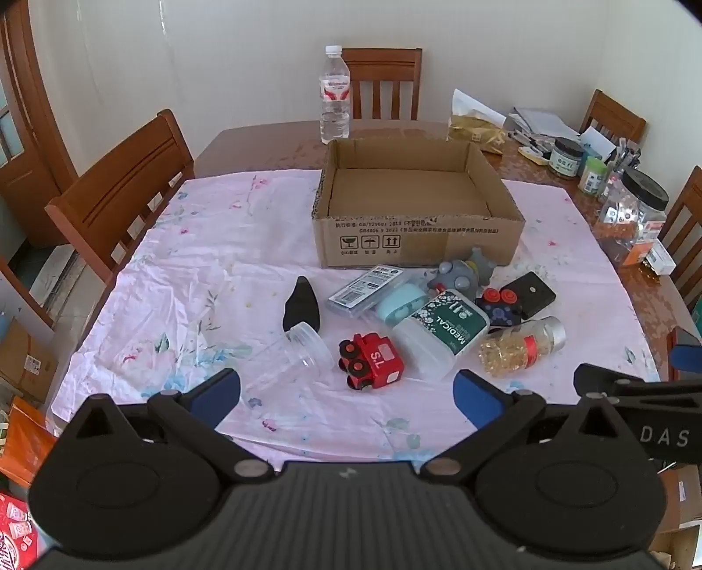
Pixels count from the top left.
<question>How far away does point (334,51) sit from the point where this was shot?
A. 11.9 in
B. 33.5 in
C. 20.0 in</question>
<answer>C.</answer>
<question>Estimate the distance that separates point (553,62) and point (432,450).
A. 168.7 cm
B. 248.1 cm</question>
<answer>A.</answer>
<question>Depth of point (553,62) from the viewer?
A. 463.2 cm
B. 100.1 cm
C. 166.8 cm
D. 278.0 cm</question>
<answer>B.</answer>
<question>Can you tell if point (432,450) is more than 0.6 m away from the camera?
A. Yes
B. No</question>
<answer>B.</answer>
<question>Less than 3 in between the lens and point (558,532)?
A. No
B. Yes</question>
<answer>B.</answer>
